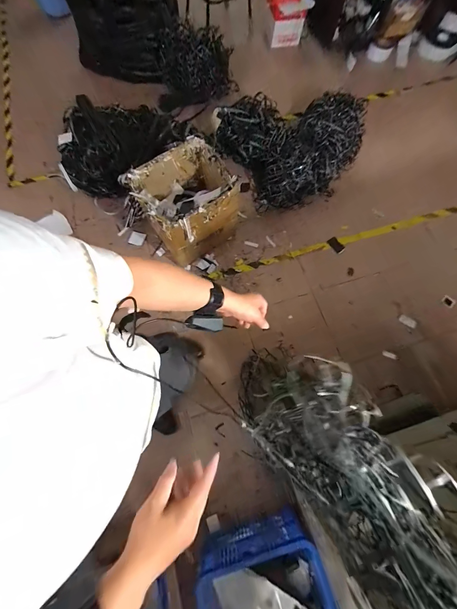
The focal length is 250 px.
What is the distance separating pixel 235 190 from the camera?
3.379ft

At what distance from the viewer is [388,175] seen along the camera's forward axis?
76.18 inches

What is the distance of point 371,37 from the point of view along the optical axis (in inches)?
61.25

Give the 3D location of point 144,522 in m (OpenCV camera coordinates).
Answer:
(-0.113, 0.281, 0.360)

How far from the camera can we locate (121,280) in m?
0.317

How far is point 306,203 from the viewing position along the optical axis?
1.401 m

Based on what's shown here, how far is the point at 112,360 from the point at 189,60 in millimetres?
1689

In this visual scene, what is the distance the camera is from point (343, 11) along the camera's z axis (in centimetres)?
147.6

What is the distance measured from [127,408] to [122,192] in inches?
56.34

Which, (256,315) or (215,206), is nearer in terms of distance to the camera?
(256,315)

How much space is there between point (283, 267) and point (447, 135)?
1.617 m

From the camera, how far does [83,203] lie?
4.802 feet

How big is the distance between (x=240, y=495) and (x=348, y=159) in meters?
1.755

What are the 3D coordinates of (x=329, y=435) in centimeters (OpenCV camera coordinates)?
(21.5, 27.4, 59.1)

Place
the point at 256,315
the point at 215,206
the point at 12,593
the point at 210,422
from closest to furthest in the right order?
the point at 12,593, the point at 256,315, the point at 215,206, the point at 210,422

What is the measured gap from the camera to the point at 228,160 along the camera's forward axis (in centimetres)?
141.6

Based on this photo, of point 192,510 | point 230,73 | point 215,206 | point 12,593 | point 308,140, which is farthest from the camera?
point 230,73

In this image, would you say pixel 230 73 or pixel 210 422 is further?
pixel 230 73

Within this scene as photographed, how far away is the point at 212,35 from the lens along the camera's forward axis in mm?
1402

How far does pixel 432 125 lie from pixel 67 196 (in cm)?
252.6

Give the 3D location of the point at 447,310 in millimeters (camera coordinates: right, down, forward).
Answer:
(1296, 12, 1575)

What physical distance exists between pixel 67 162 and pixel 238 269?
113.7cm

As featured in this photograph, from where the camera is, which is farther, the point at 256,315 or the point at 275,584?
the point at 275,584
